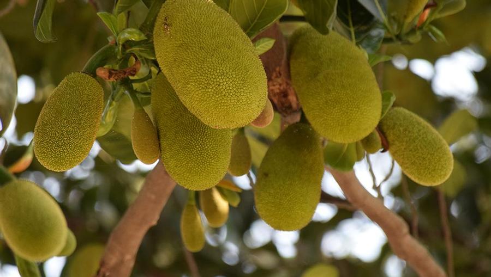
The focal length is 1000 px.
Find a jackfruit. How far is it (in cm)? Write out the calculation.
Pixel: (335, 85)
Opposite edges: (303, 27), (361, 138)
Span in pixels = sqrt((361 - 303)^2 + (138 - 27)^2) = 125 px
Actual span ≈ 30.3 cm
Depth = focal length * actual span / span in pixels = 1000 * 30.3 / 125 = 242.4 cm
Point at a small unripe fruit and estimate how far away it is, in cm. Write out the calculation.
Pixel: (291, 178)
Opposite edges: (280, 229), (303, 124)
Span in pixels = sqrt((303 - 280)^2 + (229 - 124)^2) = 107 px
Actual span ≈ 26.6 cm
Depth = focal length * actual span / span in pixels = 1000 * 26.6 / 107 = 248.6 cm
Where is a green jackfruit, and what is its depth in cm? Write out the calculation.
Pixel: (189, 141)
Opposite edges: (153, 84), (215, 184)
Span in pixels = sqrt((215 - 153)^2 + (184 - 84)^2) = 118 px
Actual span ≈ 26.2 cm
Depth = focal length * actual span / span in pixels = 1000 * 26.2 / 118 = 222.0 cm
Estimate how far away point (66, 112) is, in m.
2.15
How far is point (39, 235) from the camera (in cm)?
270.0
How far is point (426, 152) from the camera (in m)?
2.49
